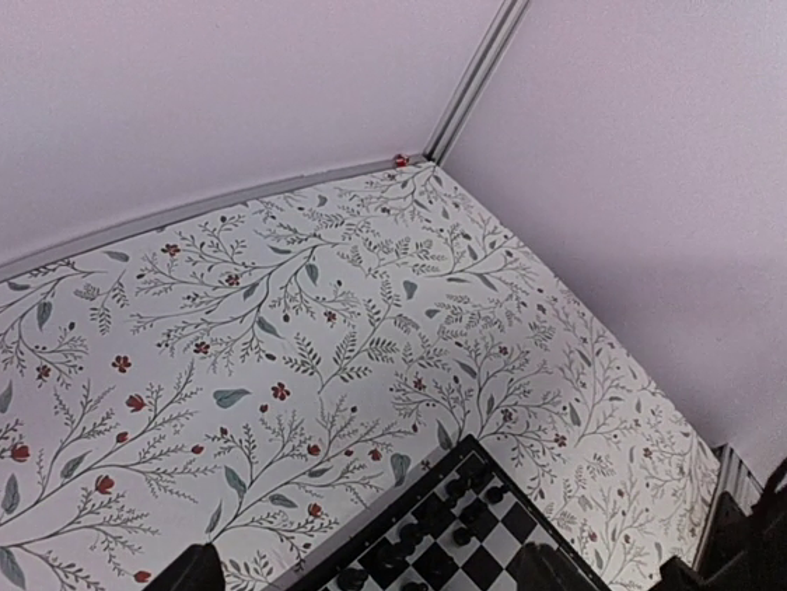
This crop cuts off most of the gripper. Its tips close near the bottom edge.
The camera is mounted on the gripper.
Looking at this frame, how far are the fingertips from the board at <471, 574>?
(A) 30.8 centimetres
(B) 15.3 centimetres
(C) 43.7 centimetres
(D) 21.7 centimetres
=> (A) 30.8 centimetres
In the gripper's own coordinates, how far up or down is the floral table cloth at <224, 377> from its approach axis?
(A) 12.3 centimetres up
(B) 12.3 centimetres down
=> (B) 12.3 centimetres down
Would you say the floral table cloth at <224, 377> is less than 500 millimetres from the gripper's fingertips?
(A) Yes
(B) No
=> (A) Yes
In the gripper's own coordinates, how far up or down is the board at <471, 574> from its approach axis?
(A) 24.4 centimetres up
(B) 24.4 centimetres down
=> (B) 24.4 centimetres down
